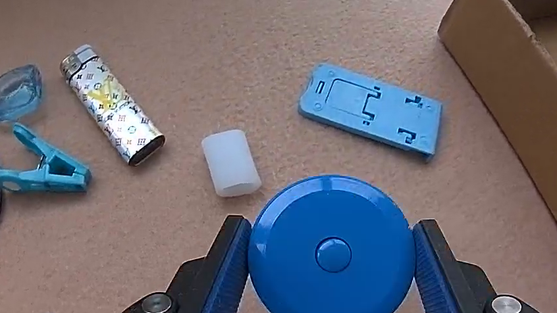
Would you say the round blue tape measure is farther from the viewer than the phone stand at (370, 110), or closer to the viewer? closer
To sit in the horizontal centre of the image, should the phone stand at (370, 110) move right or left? left
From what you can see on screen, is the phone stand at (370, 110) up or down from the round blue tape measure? up
